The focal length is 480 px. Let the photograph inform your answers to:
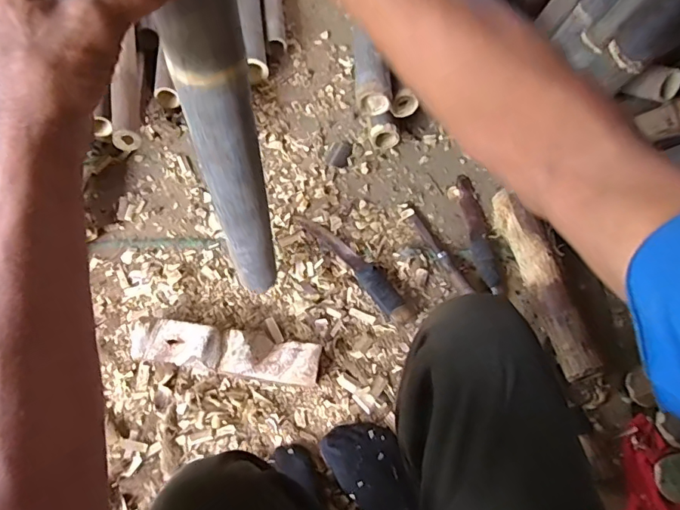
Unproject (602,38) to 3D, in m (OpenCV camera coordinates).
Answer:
(0.453, -0.374, 0.878)

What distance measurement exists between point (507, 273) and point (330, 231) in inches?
12.85

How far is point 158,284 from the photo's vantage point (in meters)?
0.83

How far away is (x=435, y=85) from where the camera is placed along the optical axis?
0.31m

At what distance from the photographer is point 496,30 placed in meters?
0.28

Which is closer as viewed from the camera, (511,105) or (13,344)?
(13,344)

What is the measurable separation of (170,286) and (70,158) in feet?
2.00

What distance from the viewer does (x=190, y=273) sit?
0.85 meters

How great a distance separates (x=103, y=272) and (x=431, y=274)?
0.59 m

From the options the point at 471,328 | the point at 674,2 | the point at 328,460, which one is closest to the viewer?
the point at 471,328

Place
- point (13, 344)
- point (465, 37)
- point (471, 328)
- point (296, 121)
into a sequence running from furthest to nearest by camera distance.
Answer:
1. point (296, 121)
2. point (471, 328)
3. point (465, 37)
4. point (13, 344)

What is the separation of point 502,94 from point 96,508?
0.32 meters

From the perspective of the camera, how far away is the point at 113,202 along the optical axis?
917 mm

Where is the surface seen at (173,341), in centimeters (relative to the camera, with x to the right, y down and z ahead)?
(-27.3, 14.2, 75.7)

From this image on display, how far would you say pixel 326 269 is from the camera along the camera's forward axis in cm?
86.3

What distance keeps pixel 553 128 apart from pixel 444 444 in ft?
0.80

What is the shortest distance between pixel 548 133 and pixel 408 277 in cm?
58.6

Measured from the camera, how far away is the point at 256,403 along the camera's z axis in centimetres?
74.0

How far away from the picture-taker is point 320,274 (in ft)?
2.82

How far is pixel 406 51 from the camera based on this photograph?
30.4cm

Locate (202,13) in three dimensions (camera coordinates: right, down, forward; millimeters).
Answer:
(-106, -184, 368)

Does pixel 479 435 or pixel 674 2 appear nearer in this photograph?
pixel 479 435
